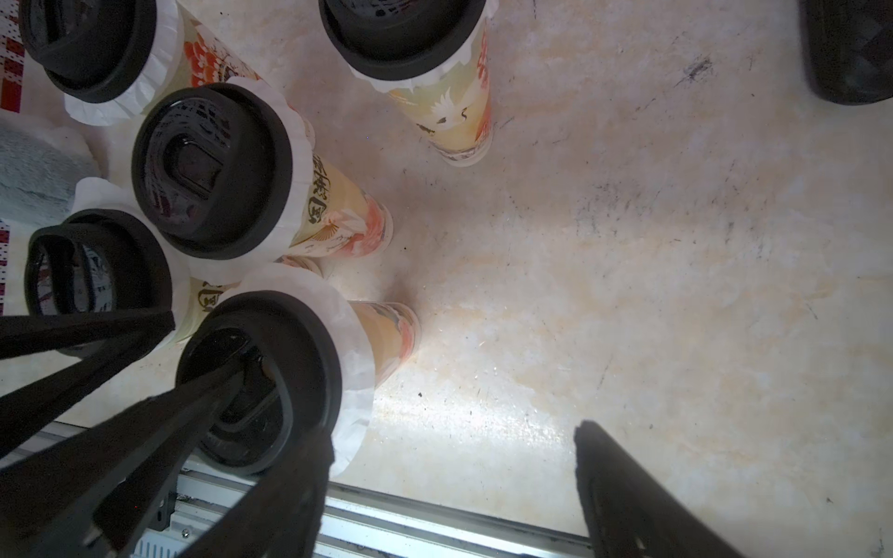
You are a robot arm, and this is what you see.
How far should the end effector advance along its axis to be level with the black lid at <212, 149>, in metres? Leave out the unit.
0.103
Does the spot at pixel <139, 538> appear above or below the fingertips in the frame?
below
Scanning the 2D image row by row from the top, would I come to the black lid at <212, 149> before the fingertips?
yes
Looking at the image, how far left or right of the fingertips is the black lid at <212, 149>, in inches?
4.8 to the left
